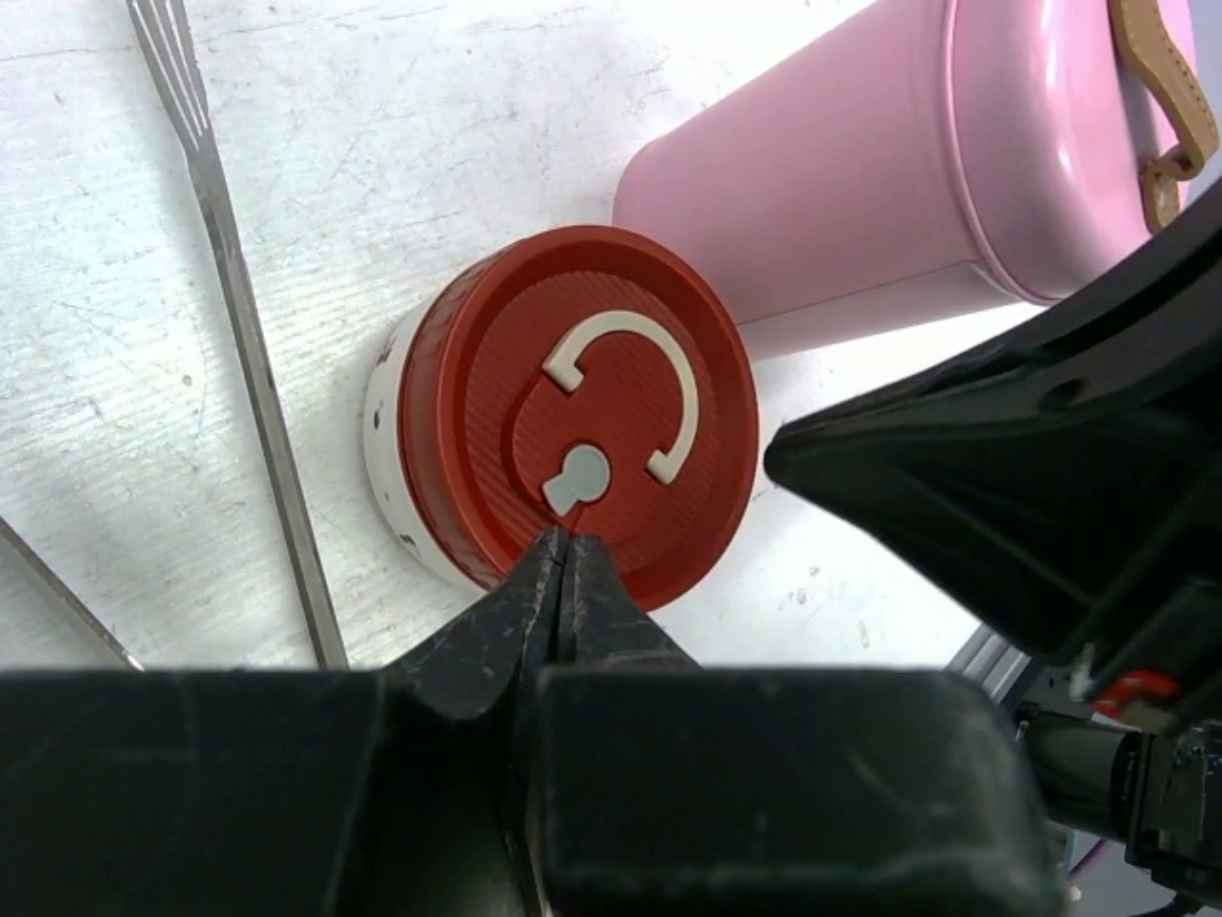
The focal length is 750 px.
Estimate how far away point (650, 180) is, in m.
0.291
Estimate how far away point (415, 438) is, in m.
0.199
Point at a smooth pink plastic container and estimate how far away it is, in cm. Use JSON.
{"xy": [930, 167], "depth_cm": 19.5}
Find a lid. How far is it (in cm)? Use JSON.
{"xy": [579, 392], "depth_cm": 21.4}
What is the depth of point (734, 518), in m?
0.240
